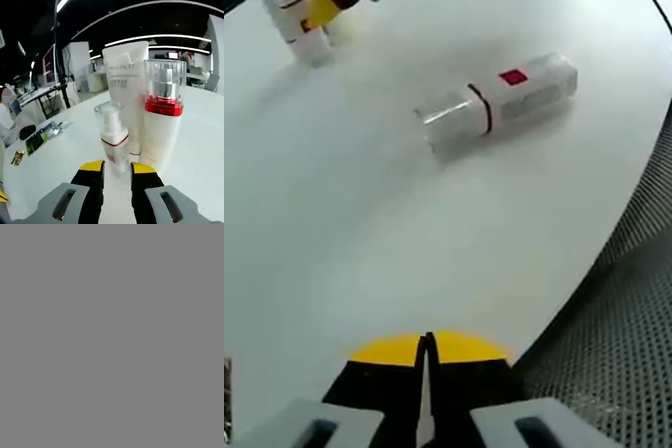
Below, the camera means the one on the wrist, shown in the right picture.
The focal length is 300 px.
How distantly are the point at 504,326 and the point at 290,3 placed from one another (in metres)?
0.311

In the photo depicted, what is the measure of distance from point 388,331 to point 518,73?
175mm

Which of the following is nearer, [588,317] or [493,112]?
[588,317]

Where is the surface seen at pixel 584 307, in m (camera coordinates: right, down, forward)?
(0.072, 0.044, 0.139)

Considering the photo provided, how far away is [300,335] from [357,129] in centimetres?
15.1

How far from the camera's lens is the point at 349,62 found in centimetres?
25.7

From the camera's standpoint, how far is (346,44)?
0.278 m

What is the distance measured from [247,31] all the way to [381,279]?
23.45 inches

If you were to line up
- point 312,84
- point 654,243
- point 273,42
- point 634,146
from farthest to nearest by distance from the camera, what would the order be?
point 273,42 → point 312,84 → point 634,146 → point 654,243

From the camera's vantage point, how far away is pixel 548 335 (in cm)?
13.5

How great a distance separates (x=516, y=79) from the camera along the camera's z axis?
0.172 meters

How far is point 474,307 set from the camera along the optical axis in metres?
0.145

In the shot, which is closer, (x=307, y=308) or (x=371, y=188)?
(x=307, y=308)

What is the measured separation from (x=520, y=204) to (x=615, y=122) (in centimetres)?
10.9

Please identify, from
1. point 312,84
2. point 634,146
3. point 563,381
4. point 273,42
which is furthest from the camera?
point 273,42

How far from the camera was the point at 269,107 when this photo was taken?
24.2cm

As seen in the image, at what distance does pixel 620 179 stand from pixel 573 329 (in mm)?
99

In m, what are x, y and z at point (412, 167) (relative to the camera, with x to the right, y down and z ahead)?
(-0.023, -0.036, 0.186)

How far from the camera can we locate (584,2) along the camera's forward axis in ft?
0.949

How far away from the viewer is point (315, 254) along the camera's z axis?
0.541ft

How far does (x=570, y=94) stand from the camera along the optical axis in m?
0.192

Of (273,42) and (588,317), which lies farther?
(273,42)

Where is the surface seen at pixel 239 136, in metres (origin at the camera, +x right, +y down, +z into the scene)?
(-0.205, -0.083, 0.228)
